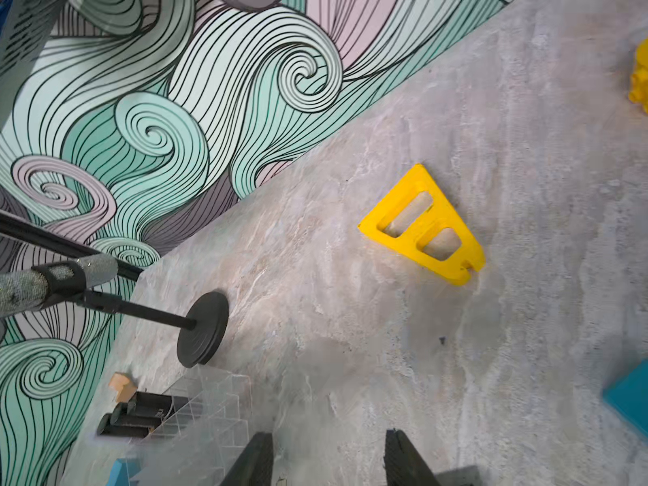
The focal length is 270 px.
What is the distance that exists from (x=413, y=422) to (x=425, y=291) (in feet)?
0.312

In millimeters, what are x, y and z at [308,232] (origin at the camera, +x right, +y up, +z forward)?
(-19, 13, 348)

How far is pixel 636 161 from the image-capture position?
0.179 m

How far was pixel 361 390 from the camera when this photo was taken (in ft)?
0.796

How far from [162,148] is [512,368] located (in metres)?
0.571

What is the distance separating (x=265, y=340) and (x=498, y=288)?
0.827ft

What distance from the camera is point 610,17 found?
21.4 centimetres

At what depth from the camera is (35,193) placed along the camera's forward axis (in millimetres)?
544

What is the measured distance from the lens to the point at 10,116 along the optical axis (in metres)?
0.417

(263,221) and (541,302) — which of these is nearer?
(541,302)

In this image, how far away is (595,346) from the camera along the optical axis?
0.164 meters

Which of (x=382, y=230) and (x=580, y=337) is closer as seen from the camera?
(x=580, y=337)

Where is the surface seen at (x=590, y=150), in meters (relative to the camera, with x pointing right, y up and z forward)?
(0.193, 0.062, 0.196)

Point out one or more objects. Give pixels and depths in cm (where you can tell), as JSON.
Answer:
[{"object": "clear acrylic grid organizer", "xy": [223, 391]}, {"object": "yellow triangular block", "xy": [426, 227], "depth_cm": 24.1}, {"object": "small microphone stand", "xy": [204, 327], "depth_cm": 40.9}]

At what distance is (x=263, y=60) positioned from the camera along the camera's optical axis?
395 millimetres

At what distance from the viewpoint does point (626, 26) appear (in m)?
0.205

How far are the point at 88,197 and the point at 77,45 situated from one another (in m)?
0.294
